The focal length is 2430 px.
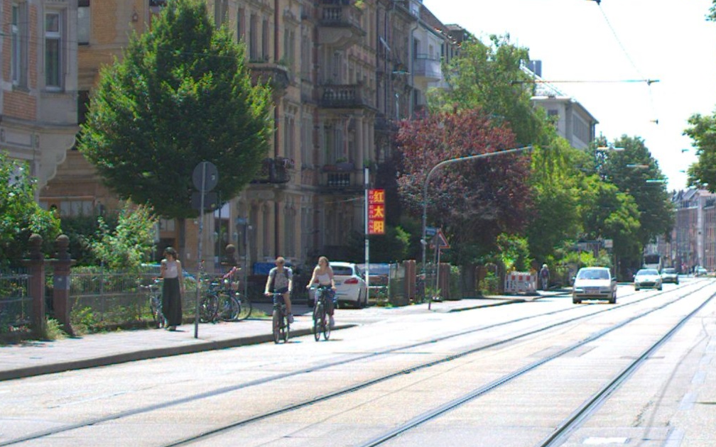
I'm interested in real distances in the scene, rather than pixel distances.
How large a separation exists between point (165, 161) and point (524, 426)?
4816 centimetres

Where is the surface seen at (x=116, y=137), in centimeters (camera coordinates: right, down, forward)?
(-684, -242, 6942)

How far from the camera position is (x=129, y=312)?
4925 cm

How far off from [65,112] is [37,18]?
274 cm

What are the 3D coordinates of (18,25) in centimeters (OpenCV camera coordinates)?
(-850, -491, 6163)

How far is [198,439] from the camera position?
20.2 meters

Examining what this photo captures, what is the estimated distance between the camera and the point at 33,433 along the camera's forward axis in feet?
68.5

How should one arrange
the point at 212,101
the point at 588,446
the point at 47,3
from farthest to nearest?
the point at 212,101, the point at 47,3, the point at 588,446

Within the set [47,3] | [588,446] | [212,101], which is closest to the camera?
[588,446]

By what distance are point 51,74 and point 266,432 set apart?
146ft

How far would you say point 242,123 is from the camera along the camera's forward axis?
68.8 meters

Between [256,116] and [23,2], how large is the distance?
30.7 ft

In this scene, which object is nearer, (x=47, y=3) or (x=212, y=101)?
(x=47, y=3)

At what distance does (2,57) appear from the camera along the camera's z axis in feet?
201

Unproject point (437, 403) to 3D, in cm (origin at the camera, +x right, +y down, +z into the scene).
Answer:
(81, 183, 2477)

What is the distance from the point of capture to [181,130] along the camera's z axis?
2715 inches

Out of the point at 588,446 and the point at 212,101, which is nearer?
the point at 588,446

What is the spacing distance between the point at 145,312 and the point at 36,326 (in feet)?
24.8

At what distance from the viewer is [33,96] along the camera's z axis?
62.5m

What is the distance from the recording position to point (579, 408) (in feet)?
78.5

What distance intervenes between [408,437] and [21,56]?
42.9 m

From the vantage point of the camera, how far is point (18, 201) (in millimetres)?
43636

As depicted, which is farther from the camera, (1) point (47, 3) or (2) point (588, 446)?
(1) point (47, 3)
